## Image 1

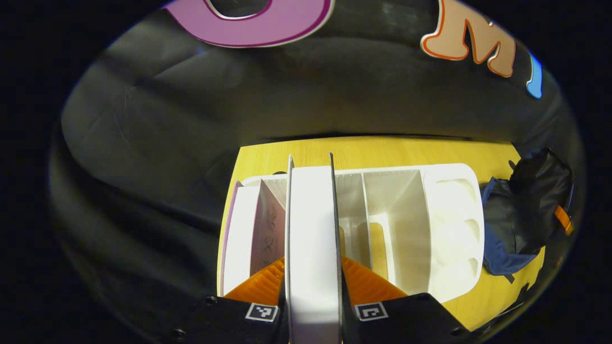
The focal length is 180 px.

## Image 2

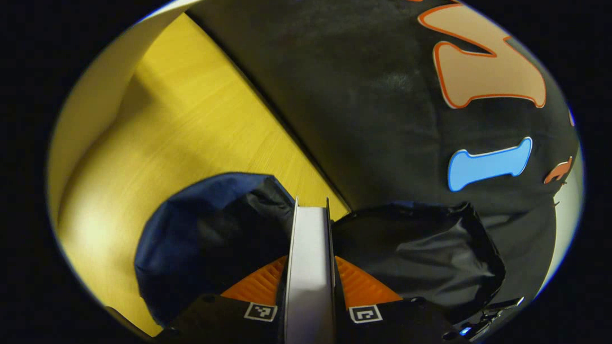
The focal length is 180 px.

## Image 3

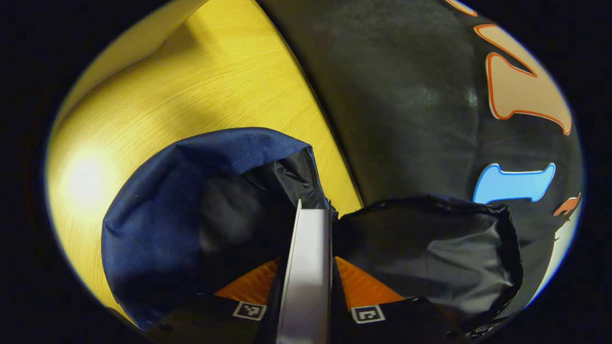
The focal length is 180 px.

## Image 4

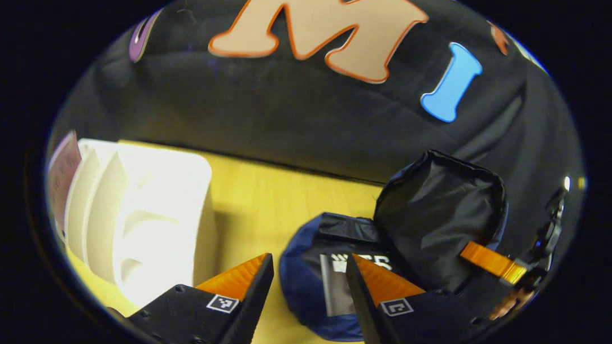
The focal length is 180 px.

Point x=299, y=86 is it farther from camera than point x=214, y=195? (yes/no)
no
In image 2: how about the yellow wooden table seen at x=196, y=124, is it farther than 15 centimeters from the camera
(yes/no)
yes
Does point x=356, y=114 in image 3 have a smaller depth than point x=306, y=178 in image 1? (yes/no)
no
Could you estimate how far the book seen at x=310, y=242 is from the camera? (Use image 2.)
13.4 centimeters
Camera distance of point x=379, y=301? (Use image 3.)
7.1 centimeters
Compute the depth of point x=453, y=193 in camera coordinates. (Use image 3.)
35.0 centimeters
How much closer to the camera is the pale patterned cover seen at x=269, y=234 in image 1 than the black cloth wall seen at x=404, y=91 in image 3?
6.7 centimeters
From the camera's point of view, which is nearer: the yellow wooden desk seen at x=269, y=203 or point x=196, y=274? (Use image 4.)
point x=196, y=274
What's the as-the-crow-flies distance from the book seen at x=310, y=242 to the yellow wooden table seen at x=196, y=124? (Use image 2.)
23.8 centimeters
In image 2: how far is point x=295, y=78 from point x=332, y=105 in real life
8.8 centimeters
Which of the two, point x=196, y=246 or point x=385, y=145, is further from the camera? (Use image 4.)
point x=385, y=145
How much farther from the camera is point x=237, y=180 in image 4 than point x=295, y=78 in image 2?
17.5 centimeters
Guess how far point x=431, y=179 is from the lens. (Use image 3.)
36.0 centimeters
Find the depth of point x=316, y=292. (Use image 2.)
9.3 centimeters
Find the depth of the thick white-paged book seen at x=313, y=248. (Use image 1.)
10.8 centimeters
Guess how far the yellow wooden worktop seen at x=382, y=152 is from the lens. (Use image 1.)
48.3 centimeters
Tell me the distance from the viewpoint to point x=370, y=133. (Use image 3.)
36.1 centimeters
